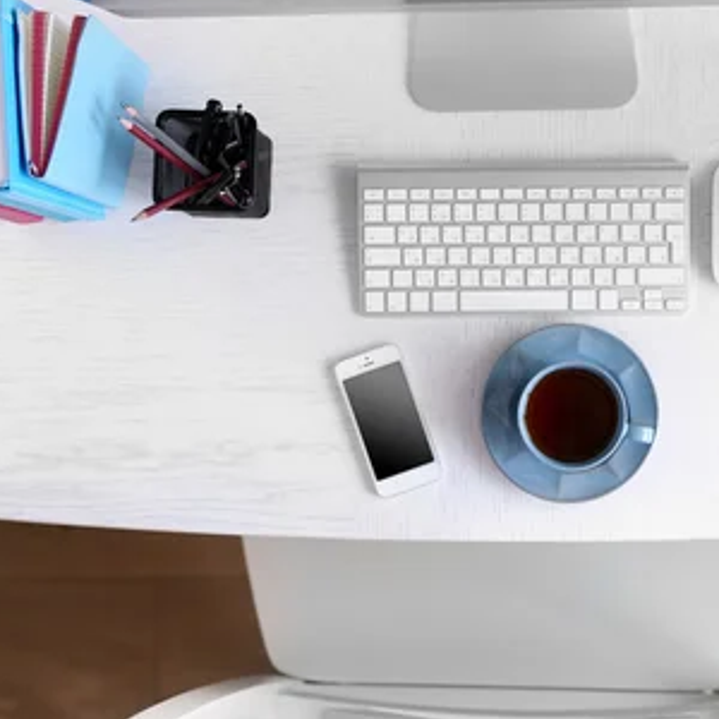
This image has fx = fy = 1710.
length (the white keyboard): 0.25 m
the white keyboard camera depth: 1.32 m
the white keyboard at (526, 240) ↔ the blue book at (13, 125) distance: 0.39 m
